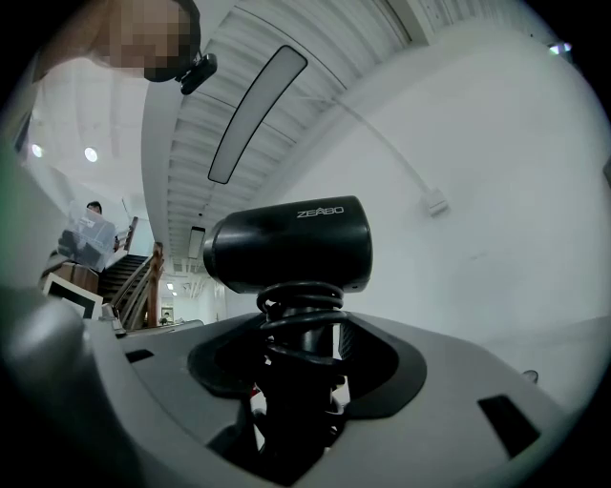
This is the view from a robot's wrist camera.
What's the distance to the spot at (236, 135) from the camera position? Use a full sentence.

From where the picture was taken, the spot at (236, 135) is about 81.8 cm away.

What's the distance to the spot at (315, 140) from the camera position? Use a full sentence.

From where the picture was taken, the spot at (315, 140) is about 104.6 cm away.

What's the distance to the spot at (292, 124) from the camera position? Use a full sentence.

From where the picture was taken, the spot at (292, 124) is about 110.2 cm away.

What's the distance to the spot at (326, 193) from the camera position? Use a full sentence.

From where the picture was taken, the spot at (326, 193) is about 89.2 cm away.

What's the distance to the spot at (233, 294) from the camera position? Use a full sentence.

From where the picture was taken, the spot at (233, 294) is about 204.7 cm away.

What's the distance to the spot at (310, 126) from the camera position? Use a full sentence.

From where the picture was taken, the spot at (310, 126) is about 112.7 cm away.

